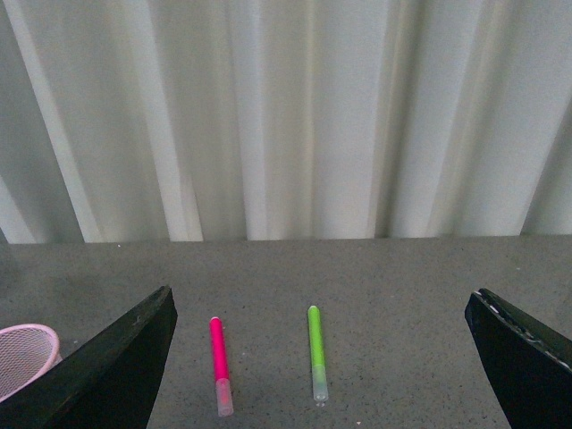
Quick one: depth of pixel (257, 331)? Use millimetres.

466 millimetres.

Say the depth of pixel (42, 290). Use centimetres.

54.4 centimetres.

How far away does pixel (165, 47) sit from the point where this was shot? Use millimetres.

493 millimetres.

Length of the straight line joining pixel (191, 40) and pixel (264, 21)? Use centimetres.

11.9 centimetres.

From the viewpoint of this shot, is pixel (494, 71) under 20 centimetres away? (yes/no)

No.

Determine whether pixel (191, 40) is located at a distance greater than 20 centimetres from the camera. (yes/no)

Yes.

